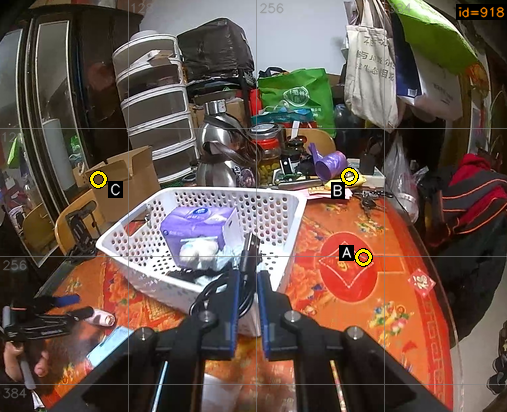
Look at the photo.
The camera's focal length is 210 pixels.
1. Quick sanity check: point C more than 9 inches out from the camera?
Yes
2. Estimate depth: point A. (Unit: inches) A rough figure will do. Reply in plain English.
Point A is at a depth of 13 inches.
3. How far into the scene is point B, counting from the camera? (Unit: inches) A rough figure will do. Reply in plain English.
The distance between the lens and point B is 23 inches.
